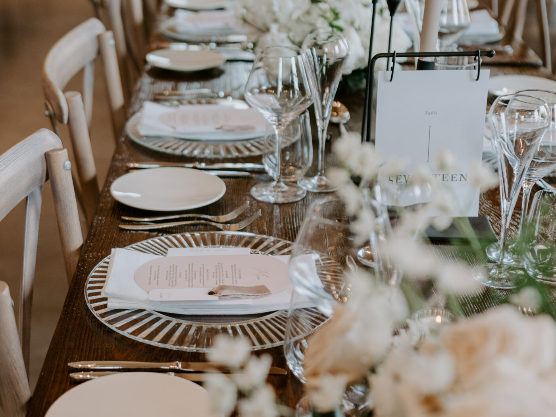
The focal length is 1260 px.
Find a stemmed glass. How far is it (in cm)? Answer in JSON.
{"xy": [513, 167], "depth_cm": 164.0}
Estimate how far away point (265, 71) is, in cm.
178.9
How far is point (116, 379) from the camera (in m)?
1.388
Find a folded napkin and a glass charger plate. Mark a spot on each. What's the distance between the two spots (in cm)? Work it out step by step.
Folded napkin: at (210, 306), depth ~ 153.3 cm
Glass charger plate: at (195, 325), depth ~ 150.8 cm
Gap across the image ~ 2.7 cm
Depth gap = 153.3 - 150.8 = 2.5 cm
Distance = sqrt(gap across the image**2 + depth gap**2) = sqrt(2.7**2 + 2.5**2) = 3.7 cm
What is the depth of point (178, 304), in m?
1.529
